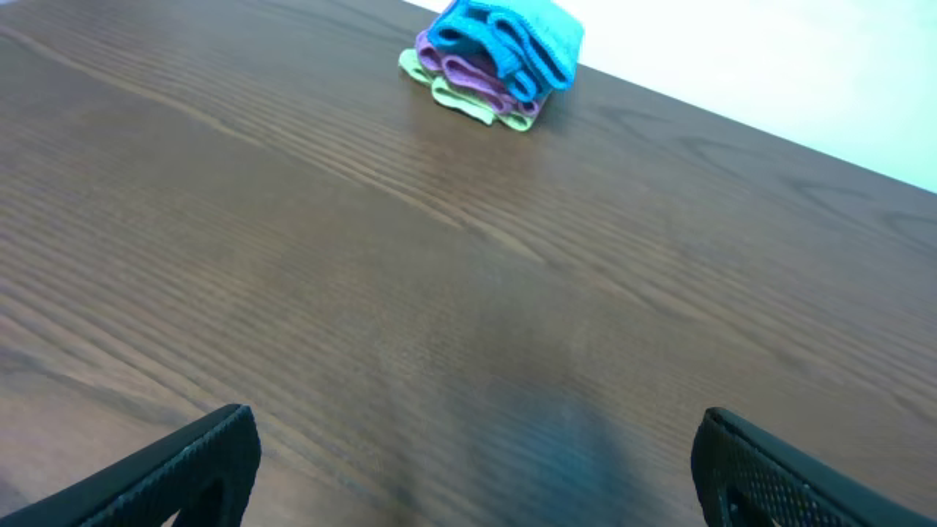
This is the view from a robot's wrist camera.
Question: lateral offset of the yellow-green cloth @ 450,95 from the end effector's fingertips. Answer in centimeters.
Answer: 2.0 centimeters left

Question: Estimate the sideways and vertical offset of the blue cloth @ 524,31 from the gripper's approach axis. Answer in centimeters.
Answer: 3.9 centimeters right, 7.2 centimeters up

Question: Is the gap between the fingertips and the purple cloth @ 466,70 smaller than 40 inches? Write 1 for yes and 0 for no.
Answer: 1

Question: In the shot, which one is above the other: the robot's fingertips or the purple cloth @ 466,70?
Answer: The purple cloth @ 466,70

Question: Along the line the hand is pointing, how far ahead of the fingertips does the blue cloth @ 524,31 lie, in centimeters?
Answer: Roughly 32.2 centimeters

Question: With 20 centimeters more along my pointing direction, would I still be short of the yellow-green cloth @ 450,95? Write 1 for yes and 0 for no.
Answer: 1

